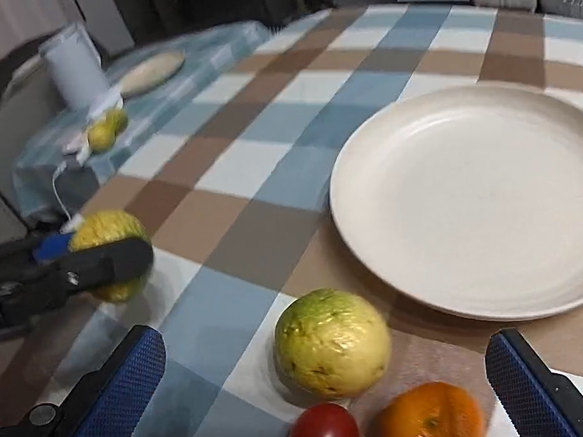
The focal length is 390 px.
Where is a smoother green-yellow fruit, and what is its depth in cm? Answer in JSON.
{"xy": [332, 340], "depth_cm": 14.7}
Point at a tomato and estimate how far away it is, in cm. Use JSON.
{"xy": [325, 432], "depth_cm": 14.0}
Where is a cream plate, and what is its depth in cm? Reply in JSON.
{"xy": [495, 201], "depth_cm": 22.6}
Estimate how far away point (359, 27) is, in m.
0.49
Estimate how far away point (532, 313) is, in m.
0.15
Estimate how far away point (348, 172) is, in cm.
25.0
